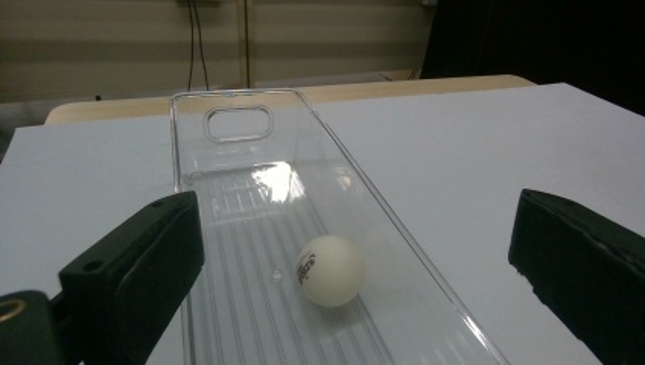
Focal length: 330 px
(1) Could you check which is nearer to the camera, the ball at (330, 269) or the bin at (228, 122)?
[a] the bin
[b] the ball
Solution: b
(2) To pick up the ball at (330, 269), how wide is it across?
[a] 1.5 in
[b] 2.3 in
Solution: a
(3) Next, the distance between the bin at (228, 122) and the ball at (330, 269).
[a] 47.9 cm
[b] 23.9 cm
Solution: b
